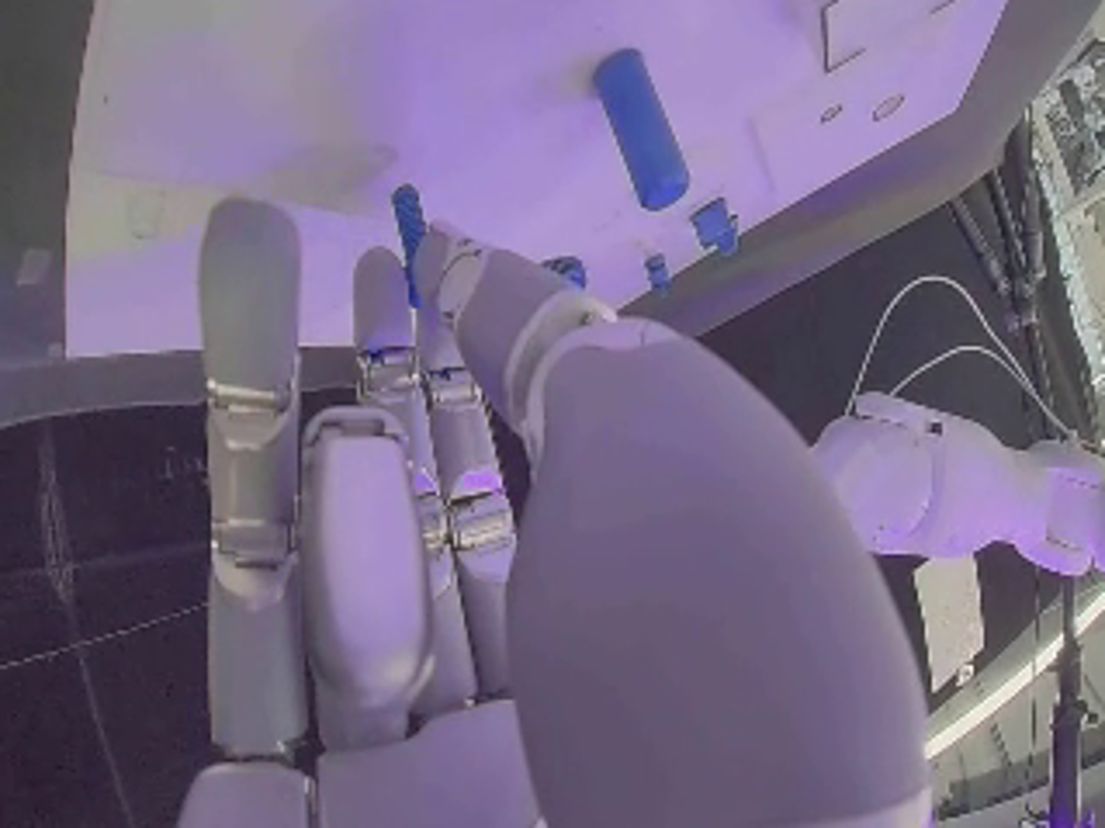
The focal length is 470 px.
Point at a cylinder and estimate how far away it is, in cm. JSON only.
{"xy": [642, 126], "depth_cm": 12.2}
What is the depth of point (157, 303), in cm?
14.1
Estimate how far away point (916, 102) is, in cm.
22.2
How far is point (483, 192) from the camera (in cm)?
17.7
